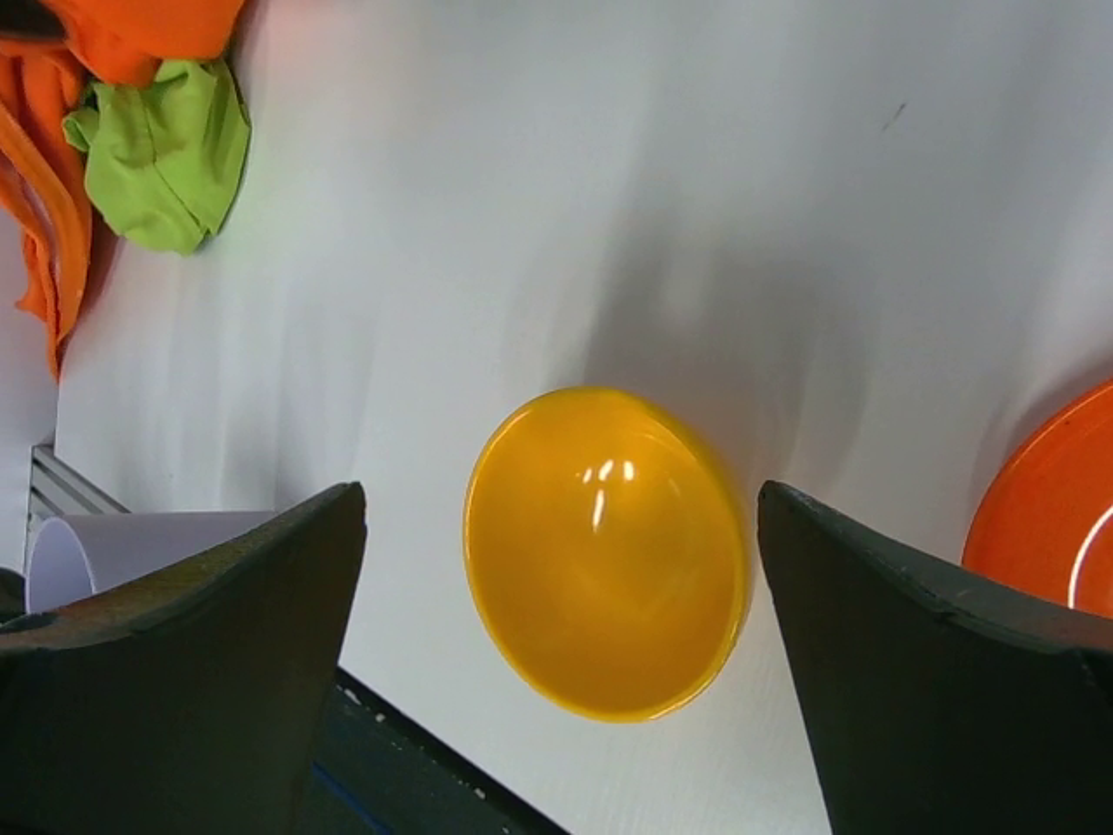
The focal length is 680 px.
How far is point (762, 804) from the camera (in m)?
0.252
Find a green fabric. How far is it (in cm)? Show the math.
Position in the image: (164, 143)
Edge pixels: (85, 187), (249, 129)
Size in pixels = √((249 - 85)² + (187 - 129)²) = 174 px
Real size ≈ 10.4 cm
Distance from the camera = focal length · real size / size in pixels = 680 · 10.4 / 174 = 40.6 cm
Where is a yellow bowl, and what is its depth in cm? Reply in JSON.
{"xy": [609, 543], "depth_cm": 26.7}
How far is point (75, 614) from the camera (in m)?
0.079
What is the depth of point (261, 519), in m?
0.391
